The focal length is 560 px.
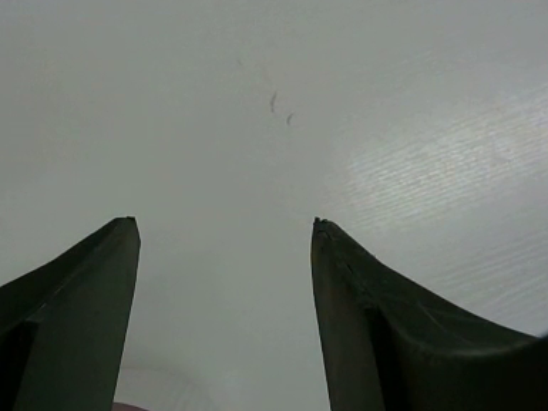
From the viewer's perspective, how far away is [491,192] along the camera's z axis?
1.307 feet

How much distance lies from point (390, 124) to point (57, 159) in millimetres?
243

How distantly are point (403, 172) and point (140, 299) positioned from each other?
0.677 ft

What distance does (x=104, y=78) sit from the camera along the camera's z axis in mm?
401

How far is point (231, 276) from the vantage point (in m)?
0.396

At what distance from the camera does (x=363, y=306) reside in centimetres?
9.0

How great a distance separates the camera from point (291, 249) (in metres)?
0.397

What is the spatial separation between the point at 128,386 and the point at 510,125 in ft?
1.009

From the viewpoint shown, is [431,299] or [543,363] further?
[431,299]

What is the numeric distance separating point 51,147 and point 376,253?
246mm

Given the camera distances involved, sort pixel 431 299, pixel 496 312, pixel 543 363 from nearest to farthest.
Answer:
pixel 543 363 → pixel 431 299 → pixel 496 312

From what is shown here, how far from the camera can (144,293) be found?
15.56 inches

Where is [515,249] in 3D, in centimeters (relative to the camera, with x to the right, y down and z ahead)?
(16.7, 3.0, 39.7)

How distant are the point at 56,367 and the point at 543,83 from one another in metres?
0.402

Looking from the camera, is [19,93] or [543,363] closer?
[543,363]

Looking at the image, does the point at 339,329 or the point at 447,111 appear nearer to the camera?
the point at 339,329

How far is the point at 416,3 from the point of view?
1.323 ft

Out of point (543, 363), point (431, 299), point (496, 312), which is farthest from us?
point (496, 312)

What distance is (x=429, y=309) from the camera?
3.47 inches

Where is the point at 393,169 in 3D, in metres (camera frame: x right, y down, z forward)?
(0.084, -0.026, 0.399)

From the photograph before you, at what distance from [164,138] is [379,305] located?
33.1 centimetres

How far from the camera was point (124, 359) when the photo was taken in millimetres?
391

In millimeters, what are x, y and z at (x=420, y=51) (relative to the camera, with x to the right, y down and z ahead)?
(106, -111, 402)
